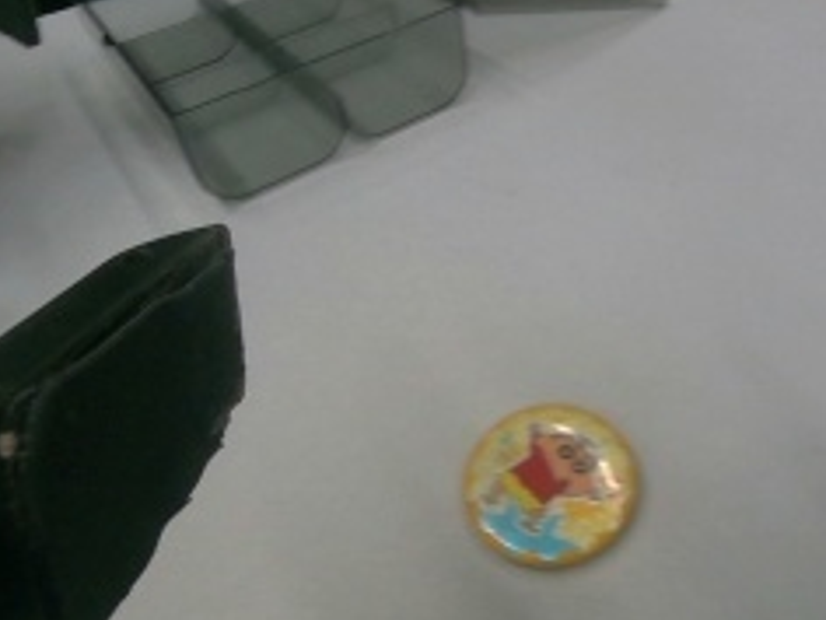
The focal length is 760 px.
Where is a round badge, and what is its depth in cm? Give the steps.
Position in the image: (551, 471)
Opposite edges: (467, 486), (635, 486)
Apparent size = 635 − 467 = 168 px
Physical size ≈ 4.3 cm
Depth = focal length × physical size ÷ apparent size = 760 × 4.3 ÷ 168 = 19.5 cm
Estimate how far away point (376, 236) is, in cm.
27.6
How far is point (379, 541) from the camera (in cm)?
18.8
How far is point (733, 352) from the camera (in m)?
0.224
